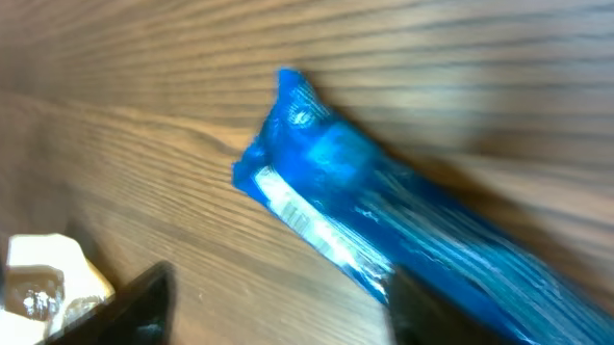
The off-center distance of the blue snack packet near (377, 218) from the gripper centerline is 3.6 centimeters right.
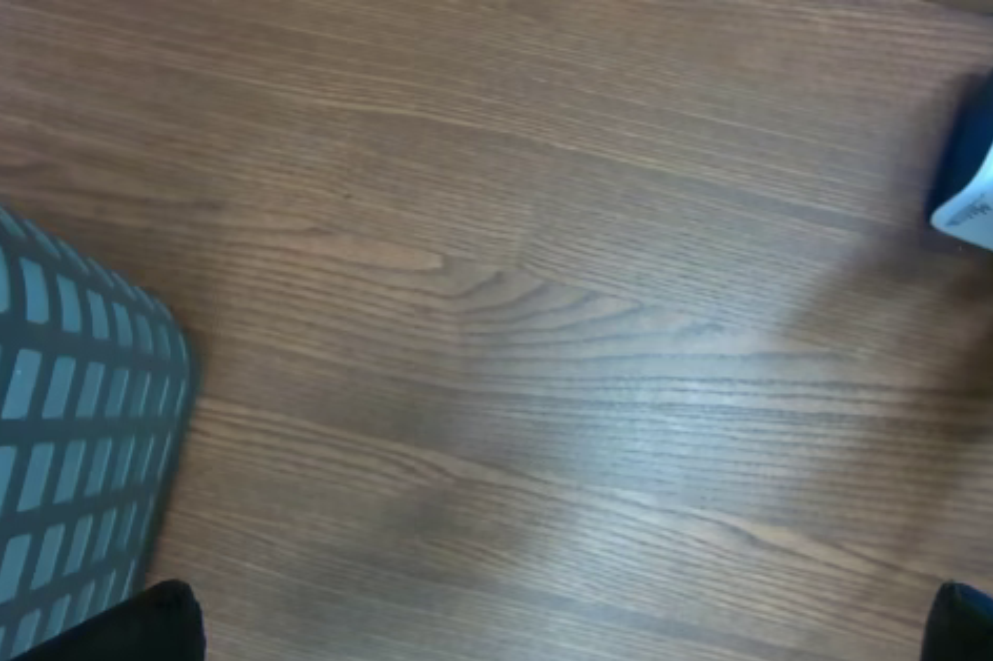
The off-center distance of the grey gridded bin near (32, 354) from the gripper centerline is 18.5 centimeters left.
